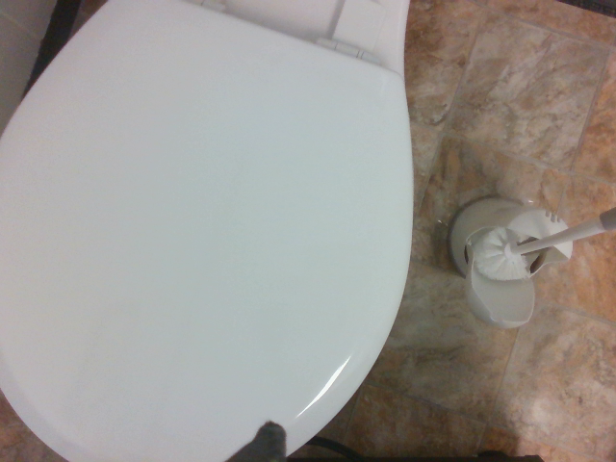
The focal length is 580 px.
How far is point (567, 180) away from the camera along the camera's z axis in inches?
33.91

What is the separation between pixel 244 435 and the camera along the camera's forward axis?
1.353ft

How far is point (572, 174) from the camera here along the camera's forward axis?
862mm

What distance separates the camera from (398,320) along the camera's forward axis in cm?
86.1

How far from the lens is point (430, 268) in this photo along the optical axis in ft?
2.828
